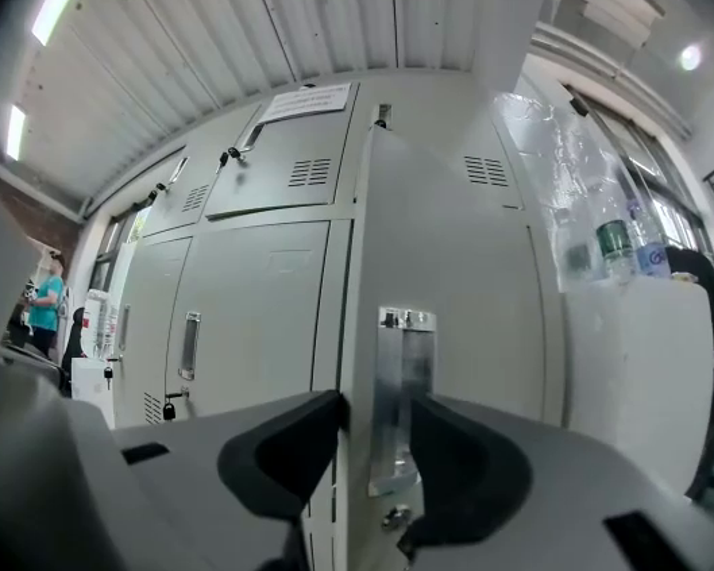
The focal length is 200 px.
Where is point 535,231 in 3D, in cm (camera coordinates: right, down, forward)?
(25.3, -8.1, 22.7)

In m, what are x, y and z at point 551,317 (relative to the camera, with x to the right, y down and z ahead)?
(0.245, 0.039, 0.192)

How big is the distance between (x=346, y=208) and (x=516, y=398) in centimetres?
31.2

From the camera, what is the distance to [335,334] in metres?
0.239

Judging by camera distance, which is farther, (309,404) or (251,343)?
(251,343)

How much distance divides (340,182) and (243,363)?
11.86 inches

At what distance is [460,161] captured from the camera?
0.920 feet

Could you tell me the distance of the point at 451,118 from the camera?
0.316 metres

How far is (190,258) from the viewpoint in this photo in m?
0.327

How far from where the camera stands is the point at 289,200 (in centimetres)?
31.3

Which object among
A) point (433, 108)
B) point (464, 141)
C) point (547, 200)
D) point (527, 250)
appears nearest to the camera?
point (527, 250)

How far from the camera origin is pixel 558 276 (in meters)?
0.208

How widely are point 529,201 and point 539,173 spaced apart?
125 mm

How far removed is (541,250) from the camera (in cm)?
21.8

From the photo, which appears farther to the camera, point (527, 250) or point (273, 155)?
point (273, 155)

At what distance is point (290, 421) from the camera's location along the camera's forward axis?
63 mm

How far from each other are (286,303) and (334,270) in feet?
0.248

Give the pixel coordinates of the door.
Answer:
[458, 259]
